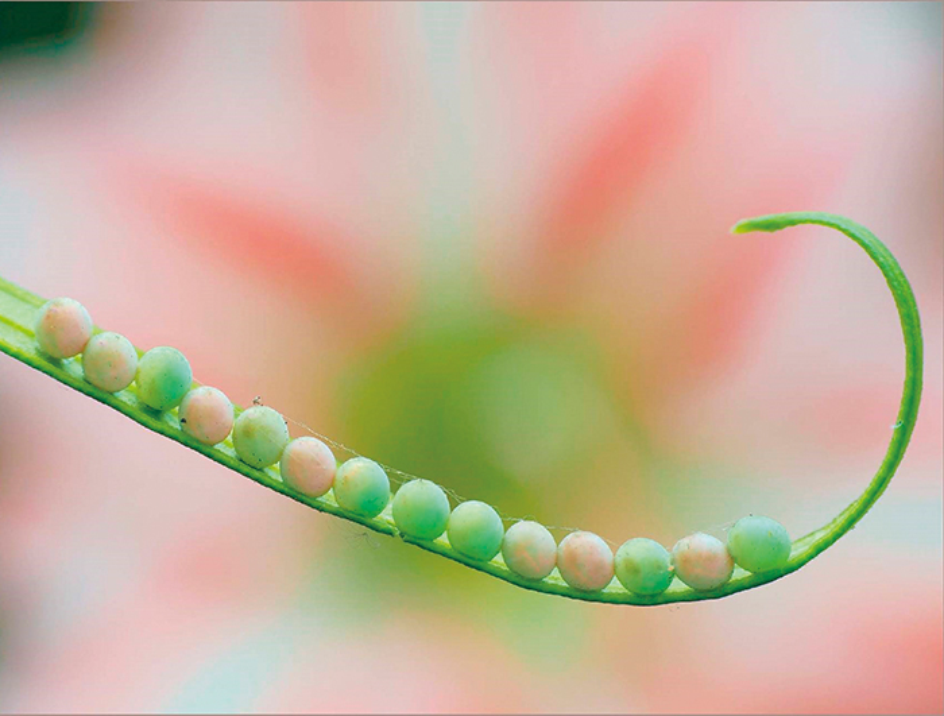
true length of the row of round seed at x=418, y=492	25 mm
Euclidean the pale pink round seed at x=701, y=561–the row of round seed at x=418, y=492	9 mm
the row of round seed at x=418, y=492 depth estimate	50 mm
